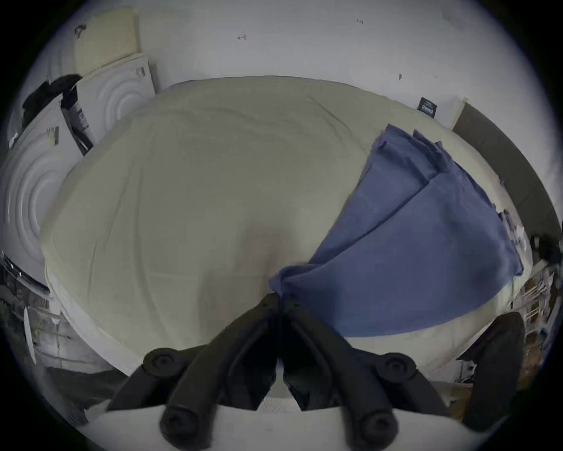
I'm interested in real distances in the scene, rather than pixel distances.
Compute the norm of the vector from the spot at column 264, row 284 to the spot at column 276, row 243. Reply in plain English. Straight-line distance, the spot at column 264, row 284 to the spot at column 276, row 243: 3.8cm.
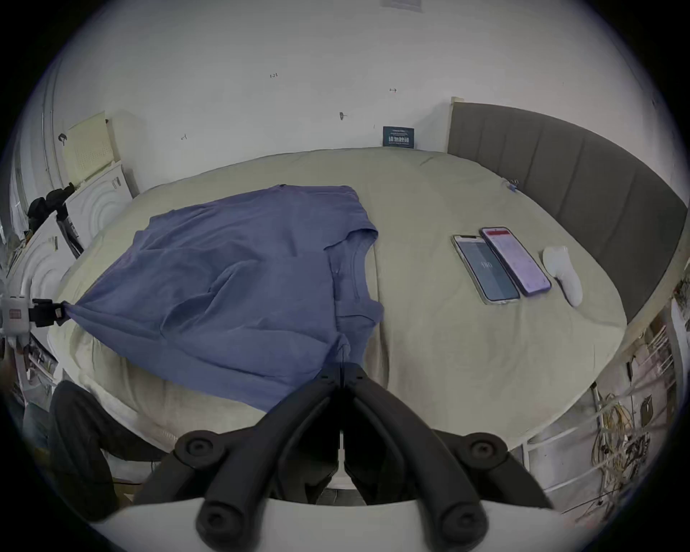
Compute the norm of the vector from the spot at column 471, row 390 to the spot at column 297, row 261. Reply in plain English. Straight-line distance, the spot at column 471, row 390 to the spot at column 297, row 261: 25.5cm.
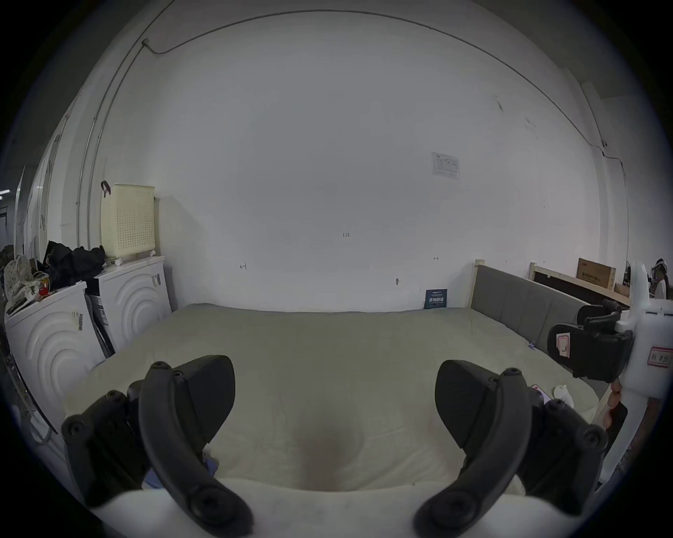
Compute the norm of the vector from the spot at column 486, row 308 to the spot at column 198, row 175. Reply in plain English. Straight-line distance, the spot at column 486, row 308 to the spot at column 198, row 175: 204.9cm.
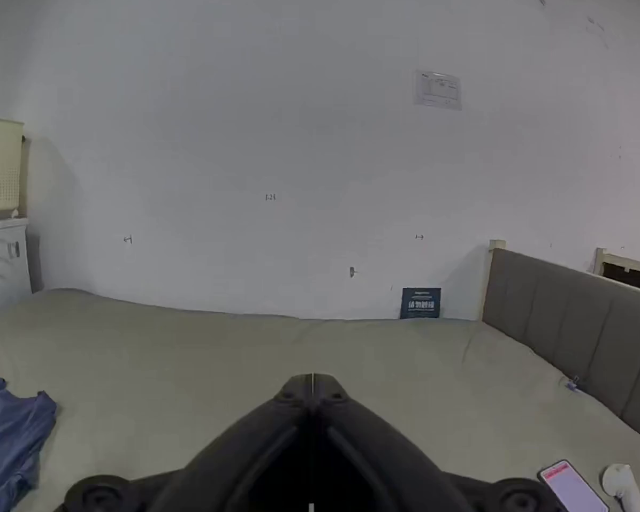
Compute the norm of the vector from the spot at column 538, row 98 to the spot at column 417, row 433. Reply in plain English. Straight-line distance, the spot at column 538, row 98 to the spot at column 417, row 433: 153.5cm.
